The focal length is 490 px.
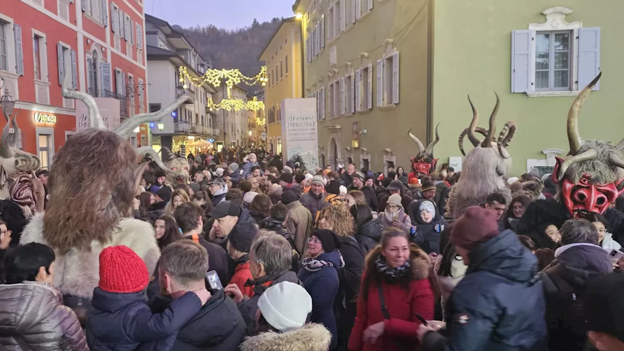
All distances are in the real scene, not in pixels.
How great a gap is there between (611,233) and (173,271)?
4476mm

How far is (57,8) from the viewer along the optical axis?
19.2 meters

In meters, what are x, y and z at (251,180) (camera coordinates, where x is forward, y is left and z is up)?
(9.64, 1.20, -0.11)

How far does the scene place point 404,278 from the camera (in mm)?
3428

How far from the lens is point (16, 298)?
2784mm

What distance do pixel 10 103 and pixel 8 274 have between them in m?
11.2

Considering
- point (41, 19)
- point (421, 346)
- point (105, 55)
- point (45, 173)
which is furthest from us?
point (105, 55)

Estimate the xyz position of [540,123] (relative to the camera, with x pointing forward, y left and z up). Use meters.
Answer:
(13.41, -6.37, 1.43)

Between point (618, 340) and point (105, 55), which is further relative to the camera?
point (105, 55)

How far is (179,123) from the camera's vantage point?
45363 mm

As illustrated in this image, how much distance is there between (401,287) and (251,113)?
7773 cm

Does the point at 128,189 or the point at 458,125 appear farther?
the point at 458,125

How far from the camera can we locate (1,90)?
14.5 metres

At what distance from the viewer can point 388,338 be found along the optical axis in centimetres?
337

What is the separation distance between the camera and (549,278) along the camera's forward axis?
3.13 m

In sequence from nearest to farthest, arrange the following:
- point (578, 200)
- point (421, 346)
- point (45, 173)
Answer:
point (421, 346) < point (578, 200) < point (45, 173)

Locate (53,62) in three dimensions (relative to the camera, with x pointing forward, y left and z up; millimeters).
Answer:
(18700, 9882, 4315)

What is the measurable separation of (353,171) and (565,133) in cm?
626

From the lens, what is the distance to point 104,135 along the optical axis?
339 cm

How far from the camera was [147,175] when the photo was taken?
1088cm

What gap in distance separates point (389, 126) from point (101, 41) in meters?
16.5

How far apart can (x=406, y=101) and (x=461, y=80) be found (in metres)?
2.38
